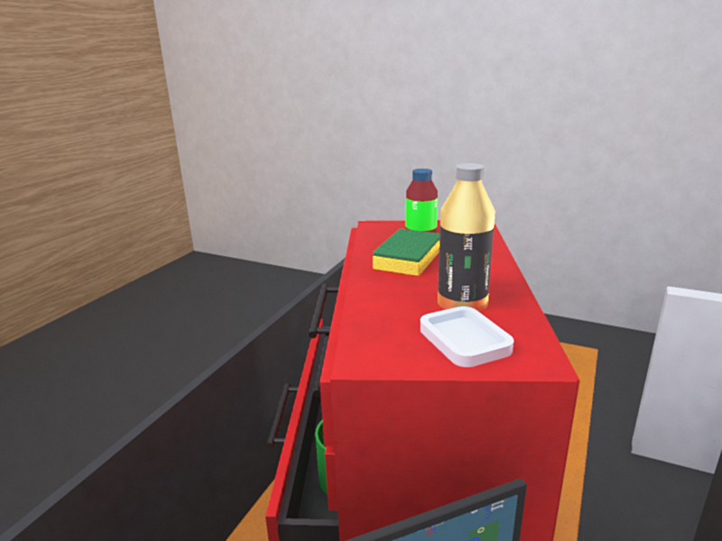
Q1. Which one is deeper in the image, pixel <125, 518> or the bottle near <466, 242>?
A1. Pixel <125, 518>

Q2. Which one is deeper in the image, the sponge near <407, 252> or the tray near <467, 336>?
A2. The sponge

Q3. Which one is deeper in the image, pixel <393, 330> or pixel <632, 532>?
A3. Pixel <632, 532>

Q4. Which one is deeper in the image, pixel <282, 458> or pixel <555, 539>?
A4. Pixel <555, 539>

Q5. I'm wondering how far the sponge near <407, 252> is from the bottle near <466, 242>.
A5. 15.2 centimetres

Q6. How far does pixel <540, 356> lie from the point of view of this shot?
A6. 53.7 centimetres

